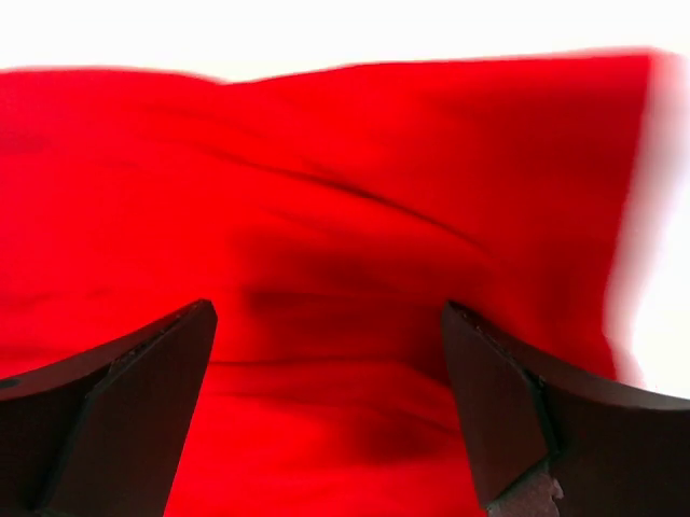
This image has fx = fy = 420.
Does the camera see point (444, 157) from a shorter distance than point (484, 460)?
No.
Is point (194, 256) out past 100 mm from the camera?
Yes.
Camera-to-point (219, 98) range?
145 mm.
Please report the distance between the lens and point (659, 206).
126 mm.
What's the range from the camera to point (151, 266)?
179 mm.
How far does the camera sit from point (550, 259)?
139 mm.
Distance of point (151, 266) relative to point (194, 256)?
22 mm.
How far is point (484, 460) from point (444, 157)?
89 mm.
